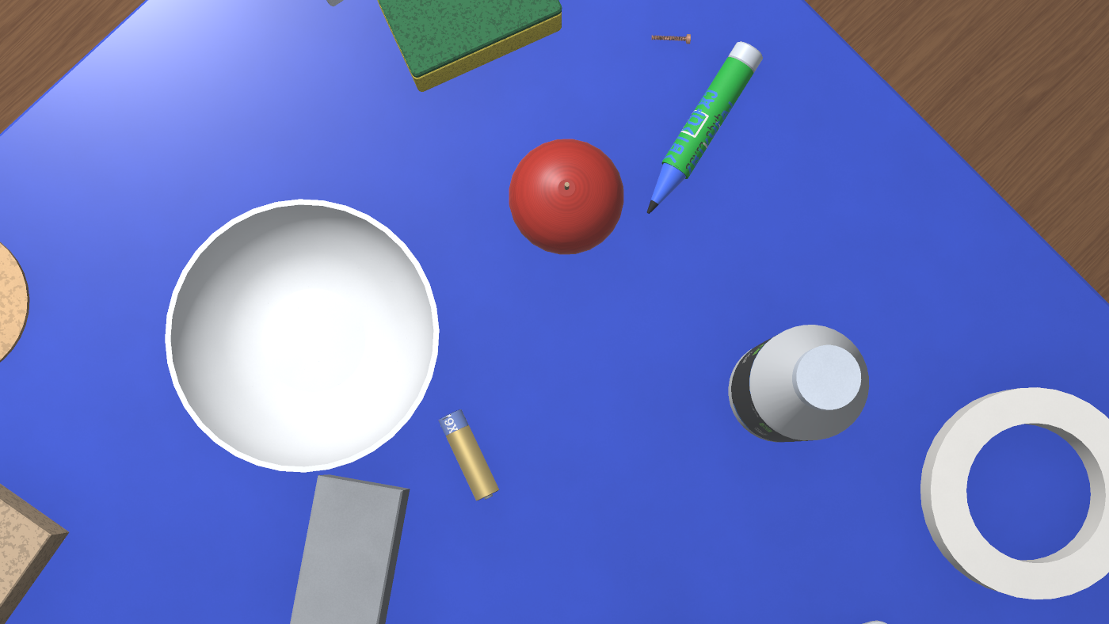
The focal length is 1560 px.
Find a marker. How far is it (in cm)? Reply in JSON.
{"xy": [706, 119], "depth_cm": 87.6}
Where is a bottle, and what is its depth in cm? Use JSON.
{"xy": [799, 386], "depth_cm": 72.0}
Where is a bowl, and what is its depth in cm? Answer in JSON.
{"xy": [302, 336], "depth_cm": 87.9}
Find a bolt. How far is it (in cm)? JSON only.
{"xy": [673, 38], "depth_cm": 89.5}
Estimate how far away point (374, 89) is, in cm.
89.6
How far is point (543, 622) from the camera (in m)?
0.868
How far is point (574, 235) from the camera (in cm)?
83.9
